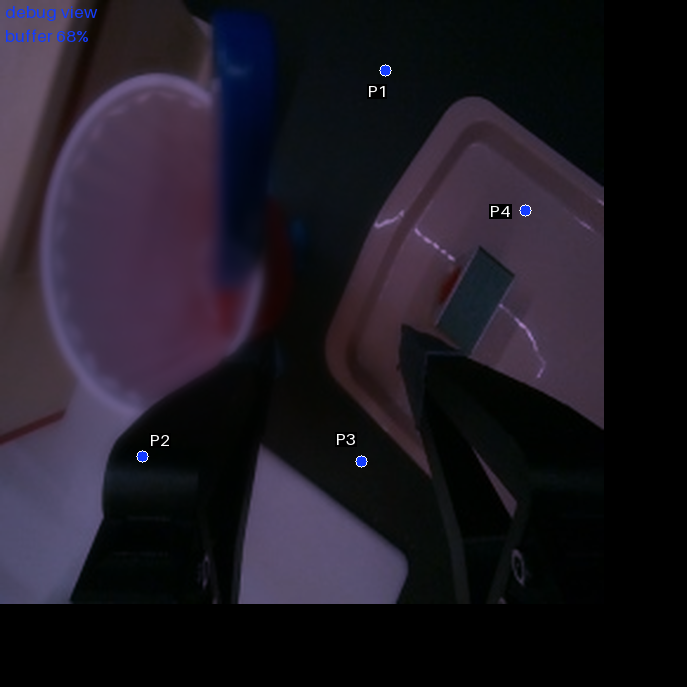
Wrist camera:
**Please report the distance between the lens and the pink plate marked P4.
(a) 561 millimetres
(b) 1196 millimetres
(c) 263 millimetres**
(c) 263 millimetres

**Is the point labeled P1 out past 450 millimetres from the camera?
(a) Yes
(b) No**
(b) No

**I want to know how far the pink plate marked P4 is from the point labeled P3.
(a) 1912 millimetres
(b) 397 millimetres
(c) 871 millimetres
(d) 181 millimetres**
(d) 181 millimetres

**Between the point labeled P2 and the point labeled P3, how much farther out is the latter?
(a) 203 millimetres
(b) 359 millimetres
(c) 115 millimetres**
(a) 203 millimetres

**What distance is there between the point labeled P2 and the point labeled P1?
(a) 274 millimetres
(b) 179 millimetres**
(a) 274 millimetres

